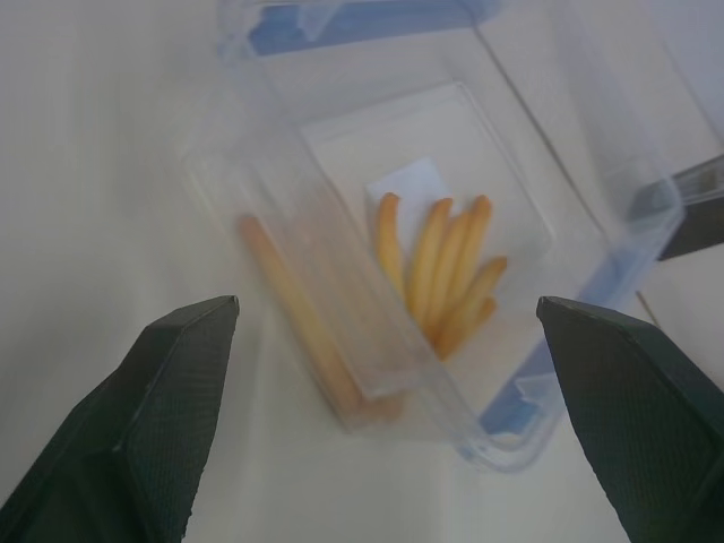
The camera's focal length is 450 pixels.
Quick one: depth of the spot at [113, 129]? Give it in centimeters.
12.9 centimeters

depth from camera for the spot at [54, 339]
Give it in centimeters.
10.5 centimeters

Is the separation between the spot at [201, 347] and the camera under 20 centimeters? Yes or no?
yes

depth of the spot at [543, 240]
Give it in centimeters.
22.9 centimeters

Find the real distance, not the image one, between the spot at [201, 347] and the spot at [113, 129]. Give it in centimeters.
8.6 centimeters

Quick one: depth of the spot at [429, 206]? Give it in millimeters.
192 millimeters

